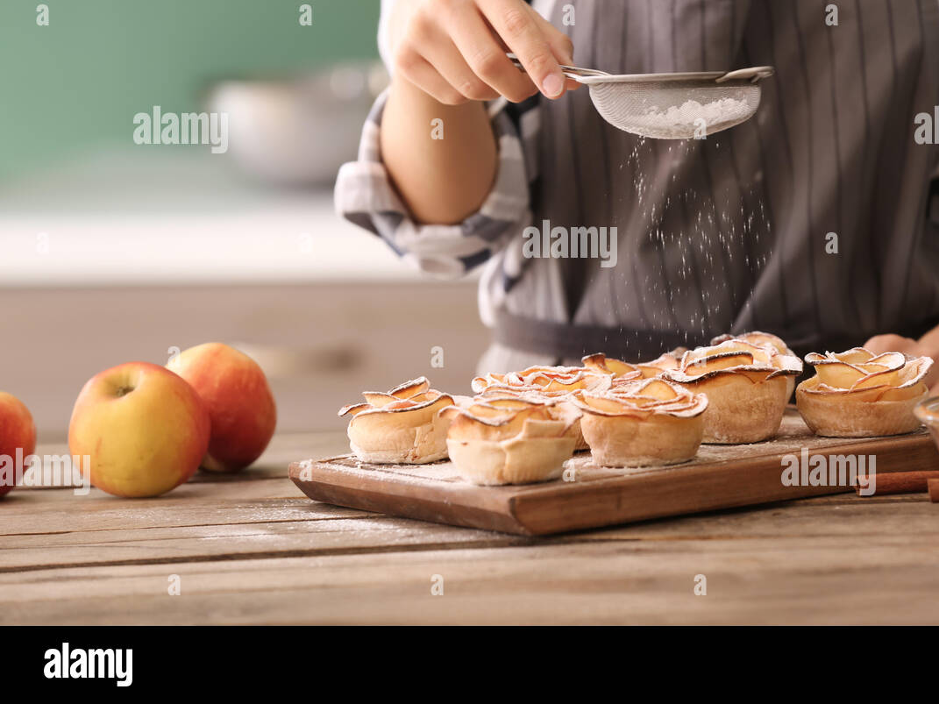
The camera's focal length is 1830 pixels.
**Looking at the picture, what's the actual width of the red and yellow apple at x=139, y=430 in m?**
0.072m.

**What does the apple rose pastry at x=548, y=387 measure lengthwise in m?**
0.074m.

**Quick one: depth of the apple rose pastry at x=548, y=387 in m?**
1.001m.

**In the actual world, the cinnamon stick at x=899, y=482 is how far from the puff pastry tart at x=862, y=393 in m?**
0.074m.

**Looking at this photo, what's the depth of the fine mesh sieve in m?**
1.043m.

